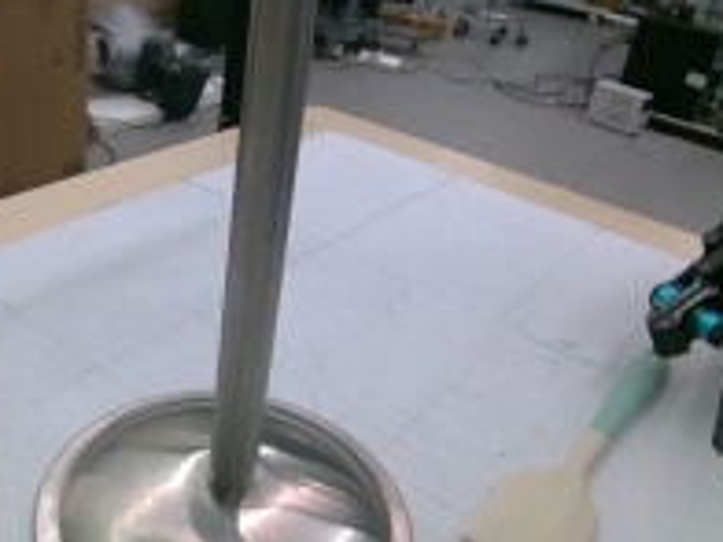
(1) Say the depth of the cream blade at [544, 518]. Measure in m.
Solution: 0.36 metres.
(2) From where this photo was taken, how far away is the point at [160, 145]? Measure in m.
Solution: 2.36 metres.
(3) The point at [614, 289] and the point at [699, 23]: which of them is farther from the lens?
Solution: The point at [699, 23].
(4) Is the distance from the camera to the point at [381, 97] smaller than the distance from the camera to the point at [584, 68]? Yes or no?
Solution: Yes.
(5) From where this photo was taken, how far away is the point at [127, 68]? Measure in m.
Solution: 2.58 metres.
(6) I want to know how far the point at [112, 186] is from the camera. Measure in m.
Solution: 0.58 metres.
(7) How distant is the cream blade at [544, 518] from the point at [112, 186]? Measure in m.
Solution: 0.39 metres.
